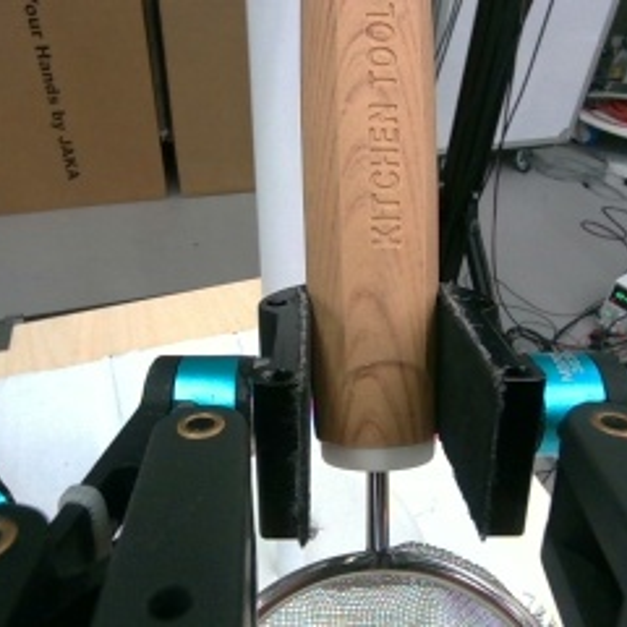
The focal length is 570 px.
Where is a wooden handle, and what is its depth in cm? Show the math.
Position in the image: (369, 124)
Edges: (307, 235), (435, 233)
Size in pixels = √((435 − 307)² + (235 − 233)²) = 128 px
Actual size ≈ 2.3 cm
Distance from the camera = focal length × actual size ÷ size in pixels = 570 × 2.3 ÷ 128 = 10.2 cm
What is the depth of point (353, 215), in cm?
9.7
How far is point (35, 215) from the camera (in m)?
1.91
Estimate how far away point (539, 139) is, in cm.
241.9
